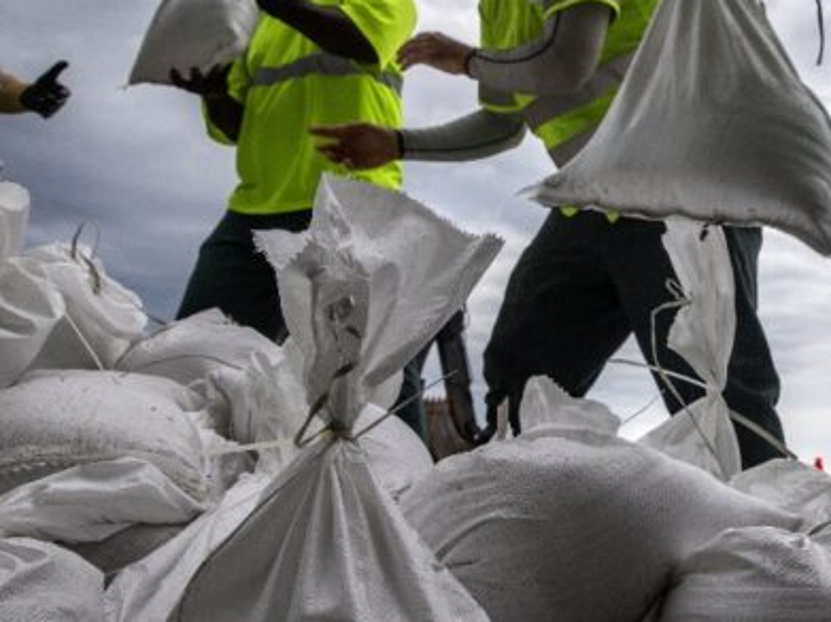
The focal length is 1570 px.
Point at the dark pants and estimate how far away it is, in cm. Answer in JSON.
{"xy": [617, 304], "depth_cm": 276.1}
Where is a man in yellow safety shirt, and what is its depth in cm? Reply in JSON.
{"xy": [298, 94], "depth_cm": 317.1}
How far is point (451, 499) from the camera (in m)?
1.648
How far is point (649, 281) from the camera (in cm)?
261.0
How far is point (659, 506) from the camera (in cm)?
167.9
